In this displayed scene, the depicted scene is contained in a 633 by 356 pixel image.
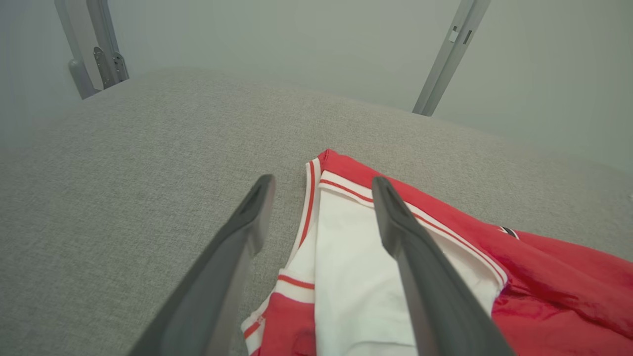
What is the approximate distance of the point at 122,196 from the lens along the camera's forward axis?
0.200 m

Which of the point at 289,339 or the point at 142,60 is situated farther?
the point at 142,60

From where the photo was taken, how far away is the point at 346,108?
0.401 metres

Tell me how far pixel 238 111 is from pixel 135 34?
669 millimetres

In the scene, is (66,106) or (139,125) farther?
(66,106)

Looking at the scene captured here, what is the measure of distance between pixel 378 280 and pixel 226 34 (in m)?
0.764

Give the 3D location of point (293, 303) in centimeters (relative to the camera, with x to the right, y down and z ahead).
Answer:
(-1.4, 8.1, 14.6)

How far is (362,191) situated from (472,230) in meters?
0.095

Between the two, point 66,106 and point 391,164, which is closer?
point 391,164

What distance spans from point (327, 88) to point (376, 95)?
154mm

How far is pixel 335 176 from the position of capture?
21.5 cm

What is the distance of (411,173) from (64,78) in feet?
2.905

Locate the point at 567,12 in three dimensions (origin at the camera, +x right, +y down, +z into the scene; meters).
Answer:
(0.637, -0.402, 0.560)

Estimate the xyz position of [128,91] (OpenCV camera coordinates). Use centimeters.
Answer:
(-27.2, -11.6, 34.1)

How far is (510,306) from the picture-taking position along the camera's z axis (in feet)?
0.556

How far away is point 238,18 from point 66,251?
69.0 centimetres

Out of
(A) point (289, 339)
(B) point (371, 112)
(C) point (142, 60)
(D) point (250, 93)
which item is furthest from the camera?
(C) point (142, 60)

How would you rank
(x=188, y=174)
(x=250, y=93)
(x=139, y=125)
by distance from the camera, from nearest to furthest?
(x=188, y=174)
(x=139, y=125)
(x=250, y=93)

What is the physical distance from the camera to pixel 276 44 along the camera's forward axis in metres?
0.690

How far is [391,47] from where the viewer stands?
662 millimetres

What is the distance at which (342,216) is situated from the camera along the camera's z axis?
0.638 ft

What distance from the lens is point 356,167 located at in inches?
9.09

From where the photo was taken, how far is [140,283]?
6.26 inches
